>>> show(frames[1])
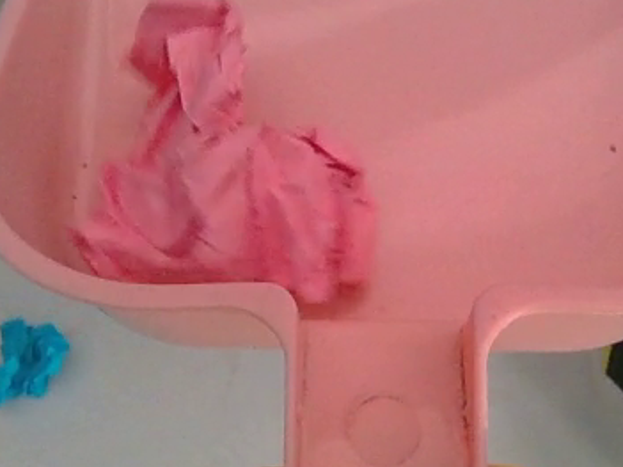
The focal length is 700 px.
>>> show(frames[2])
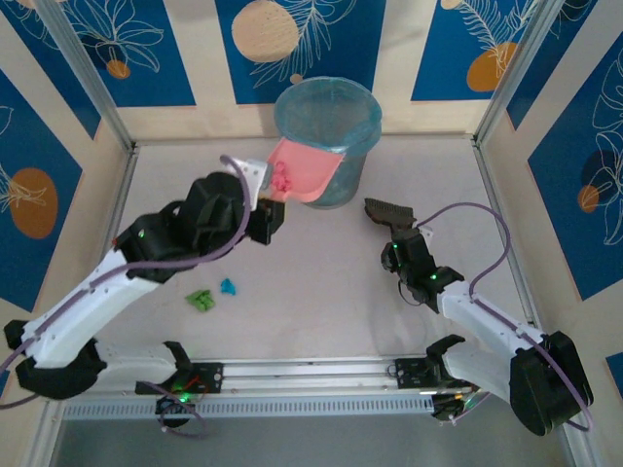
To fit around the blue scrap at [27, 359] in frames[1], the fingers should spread 3.4 centimetres.
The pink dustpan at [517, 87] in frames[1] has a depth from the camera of 15.0 centimetres.
